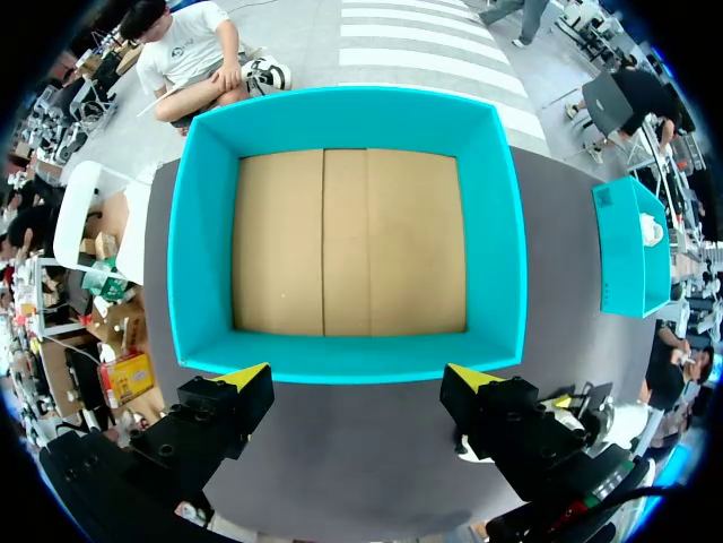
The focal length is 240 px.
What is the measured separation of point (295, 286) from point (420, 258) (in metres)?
0.184

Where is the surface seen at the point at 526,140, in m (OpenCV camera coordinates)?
(1.038, -0.843, 1.027)

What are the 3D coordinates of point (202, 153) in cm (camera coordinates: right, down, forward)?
(-20.1, -15.9, 22.8)

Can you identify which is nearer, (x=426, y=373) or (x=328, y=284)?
(x=426, y=373)

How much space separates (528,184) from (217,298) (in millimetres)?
554

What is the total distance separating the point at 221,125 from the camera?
8.83 inches

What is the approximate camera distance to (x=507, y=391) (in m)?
0.066

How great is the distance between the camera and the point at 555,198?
0.342m

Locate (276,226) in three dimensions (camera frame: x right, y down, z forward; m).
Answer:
(-0.122, -0.074, 0.331)

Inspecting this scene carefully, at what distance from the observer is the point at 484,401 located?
66 mm

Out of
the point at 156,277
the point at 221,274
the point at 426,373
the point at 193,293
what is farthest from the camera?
the point at 156,277

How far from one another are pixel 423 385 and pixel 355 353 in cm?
15.4

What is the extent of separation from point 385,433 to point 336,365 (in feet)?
0.724

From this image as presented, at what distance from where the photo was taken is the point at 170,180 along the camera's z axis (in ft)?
1.092

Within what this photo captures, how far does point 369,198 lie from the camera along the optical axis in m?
0.332

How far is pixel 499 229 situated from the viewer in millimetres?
239

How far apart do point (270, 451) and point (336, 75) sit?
172.5 centimetres

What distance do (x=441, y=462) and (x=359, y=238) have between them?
17.41 inches

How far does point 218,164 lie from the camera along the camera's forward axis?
10.63 inches

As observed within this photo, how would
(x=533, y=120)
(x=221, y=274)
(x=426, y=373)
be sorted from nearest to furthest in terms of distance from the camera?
(x=426, y=373), (x=221, y=274), (x=533, y=120)

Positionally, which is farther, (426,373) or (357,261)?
(357,261)

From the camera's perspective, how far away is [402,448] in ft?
1.116

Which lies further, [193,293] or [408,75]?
[408,75]
